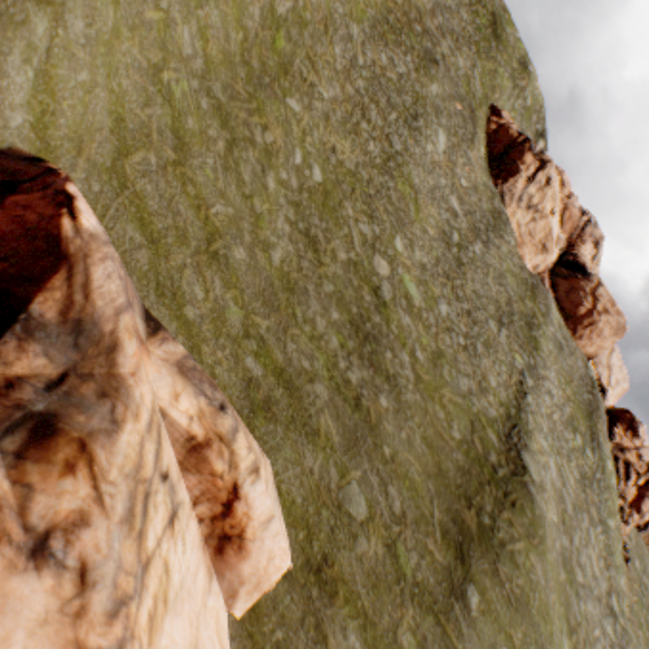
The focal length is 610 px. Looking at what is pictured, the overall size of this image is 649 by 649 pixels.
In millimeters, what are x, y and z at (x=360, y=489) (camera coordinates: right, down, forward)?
(1136, 5311, 21412)

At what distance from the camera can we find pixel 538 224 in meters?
57.9

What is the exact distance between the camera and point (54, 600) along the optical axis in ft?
28.0

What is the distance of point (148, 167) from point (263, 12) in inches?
512

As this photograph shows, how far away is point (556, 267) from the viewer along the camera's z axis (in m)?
60.3

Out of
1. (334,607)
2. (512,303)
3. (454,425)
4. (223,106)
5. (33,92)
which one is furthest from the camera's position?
(512,303)

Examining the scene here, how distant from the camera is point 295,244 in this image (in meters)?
24.8

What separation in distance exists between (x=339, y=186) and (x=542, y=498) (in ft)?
60.3

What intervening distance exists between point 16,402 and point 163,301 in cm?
780

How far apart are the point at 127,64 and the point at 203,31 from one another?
5892 mm

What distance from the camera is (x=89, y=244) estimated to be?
1099cm

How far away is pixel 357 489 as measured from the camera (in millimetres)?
21240

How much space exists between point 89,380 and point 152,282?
21.1 feet

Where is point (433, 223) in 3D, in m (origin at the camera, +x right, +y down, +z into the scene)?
(6.90, -6.71, 39.19)

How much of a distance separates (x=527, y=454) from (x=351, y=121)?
66.3 feet

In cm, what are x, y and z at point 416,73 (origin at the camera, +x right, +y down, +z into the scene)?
(674, -1868, 4369)

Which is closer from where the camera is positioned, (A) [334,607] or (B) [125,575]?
(B) [125,575]

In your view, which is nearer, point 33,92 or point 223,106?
point 33,92

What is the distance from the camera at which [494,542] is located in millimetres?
27144

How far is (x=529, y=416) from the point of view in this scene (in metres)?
37.9

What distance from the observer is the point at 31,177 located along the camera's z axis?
11.8 meters

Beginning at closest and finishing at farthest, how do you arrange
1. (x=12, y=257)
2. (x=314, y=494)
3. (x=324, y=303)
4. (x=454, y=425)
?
1. (x=12, y=257)
2. (x=314, y=494)
3. (x=324, y=303)
4. (x=454, y=425)
